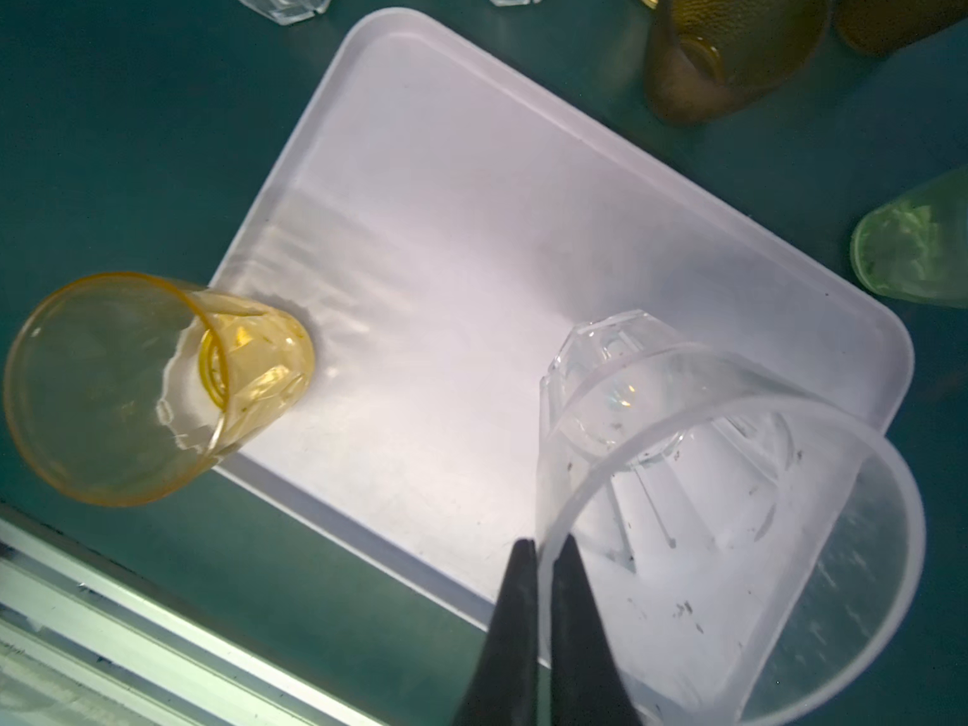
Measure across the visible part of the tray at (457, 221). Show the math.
Real size ≈ 27.9 cm
Edges: (401, 580), (659, 162)
Size in the image = sqrt((659 - 401)^2 + (580 - 162)^2) = 491 px
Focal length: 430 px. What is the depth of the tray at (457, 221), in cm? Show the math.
Depth = focal length * real size / size in the image = 430 * 27.9 / 491 = 24.4 cm
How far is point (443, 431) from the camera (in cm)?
25.8
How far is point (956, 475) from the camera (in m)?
0.275
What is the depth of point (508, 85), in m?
0.256
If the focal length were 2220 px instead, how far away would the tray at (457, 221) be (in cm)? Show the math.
Depth = focal length * real size / size in the image = 2220 * 27.9 / 491 = 126.1 cm
